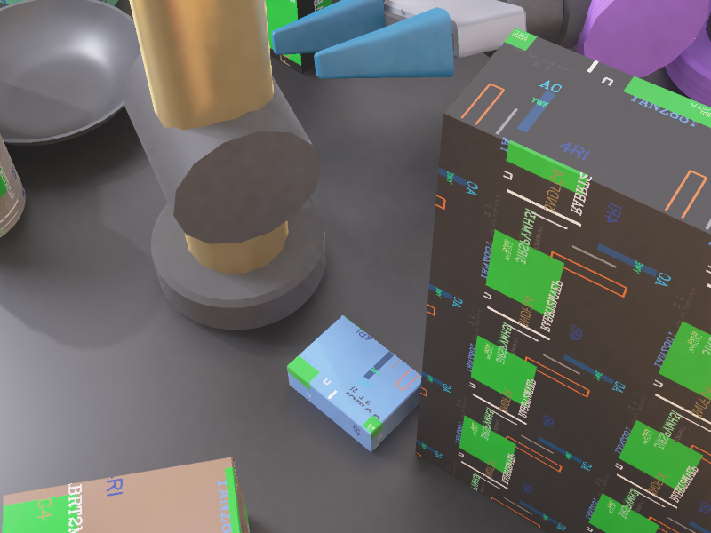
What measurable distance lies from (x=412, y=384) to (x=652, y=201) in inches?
11.80

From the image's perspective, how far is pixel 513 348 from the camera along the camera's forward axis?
476 millimetres

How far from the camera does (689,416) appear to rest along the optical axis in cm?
43.3

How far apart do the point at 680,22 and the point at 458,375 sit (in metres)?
0.379

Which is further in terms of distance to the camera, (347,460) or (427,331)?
(347,460)

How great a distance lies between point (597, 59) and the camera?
2.477 ft

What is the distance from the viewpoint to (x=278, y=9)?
0.796 meters

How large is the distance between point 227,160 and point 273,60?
0.308m

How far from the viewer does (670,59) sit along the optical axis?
779 mm

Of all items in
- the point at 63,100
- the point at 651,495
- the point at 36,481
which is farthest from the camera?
the point at 63,100

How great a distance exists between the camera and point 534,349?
0.466 meters

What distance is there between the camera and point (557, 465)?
533 millimetres

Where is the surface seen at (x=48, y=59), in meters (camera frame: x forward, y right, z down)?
(0.845, -0.260, -0.176)

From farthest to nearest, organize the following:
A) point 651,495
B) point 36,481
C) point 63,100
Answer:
1. point 63,100
2. point 36,481
3. point 651,495

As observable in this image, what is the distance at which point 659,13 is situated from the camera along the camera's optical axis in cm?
73.5

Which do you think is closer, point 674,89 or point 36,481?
point 36,481

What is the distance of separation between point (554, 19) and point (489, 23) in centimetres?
7.2

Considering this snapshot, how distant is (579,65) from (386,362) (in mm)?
290

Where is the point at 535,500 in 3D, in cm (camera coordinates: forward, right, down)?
(57.8, 10.4, 13.6)

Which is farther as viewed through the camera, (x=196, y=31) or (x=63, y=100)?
(x=63, y=100)

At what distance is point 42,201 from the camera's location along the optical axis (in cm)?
75.8

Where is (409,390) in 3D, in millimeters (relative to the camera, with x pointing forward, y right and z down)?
(629, 34, 78)

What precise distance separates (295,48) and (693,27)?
0.994ft
